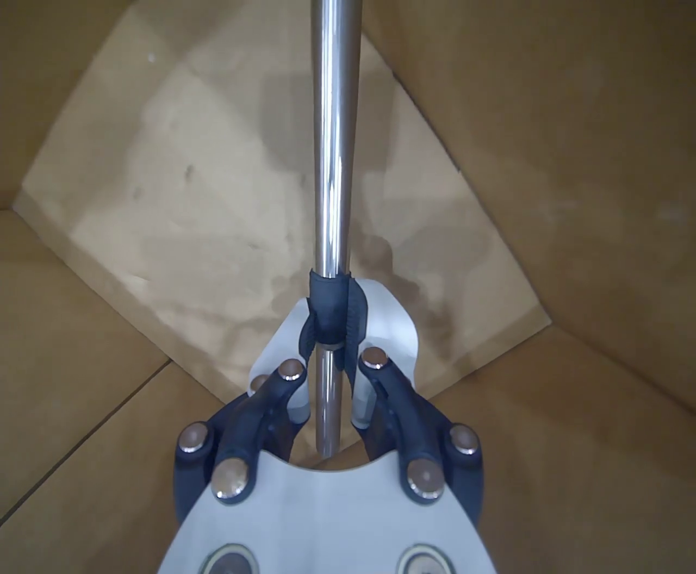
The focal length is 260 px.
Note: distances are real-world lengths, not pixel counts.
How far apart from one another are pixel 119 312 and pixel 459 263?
223mm

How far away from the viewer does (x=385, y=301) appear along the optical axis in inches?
4.19

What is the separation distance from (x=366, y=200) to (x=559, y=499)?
0.167 metres

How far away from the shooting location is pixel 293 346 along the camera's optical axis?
0.317 ft

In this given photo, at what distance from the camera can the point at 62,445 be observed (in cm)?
11.4

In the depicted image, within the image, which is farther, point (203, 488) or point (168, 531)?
point (168, 531)

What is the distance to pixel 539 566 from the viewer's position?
0.317 feet

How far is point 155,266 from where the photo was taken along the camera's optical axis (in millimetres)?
163

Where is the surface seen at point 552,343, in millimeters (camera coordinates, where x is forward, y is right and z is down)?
(157, 130, 33)

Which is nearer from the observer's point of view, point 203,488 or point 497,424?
point 203,488

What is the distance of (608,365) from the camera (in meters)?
0.125

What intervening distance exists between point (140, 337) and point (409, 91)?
221mm

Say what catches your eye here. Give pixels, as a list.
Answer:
- cardboard box (598, 163)

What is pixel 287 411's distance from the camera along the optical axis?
81mm

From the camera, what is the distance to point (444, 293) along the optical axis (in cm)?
16.2

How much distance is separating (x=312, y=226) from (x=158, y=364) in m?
0.140

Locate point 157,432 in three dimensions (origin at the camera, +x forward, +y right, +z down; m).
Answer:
(0.152, -0.107, 0.084)

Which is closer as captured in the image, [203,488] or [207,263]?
[203,488]
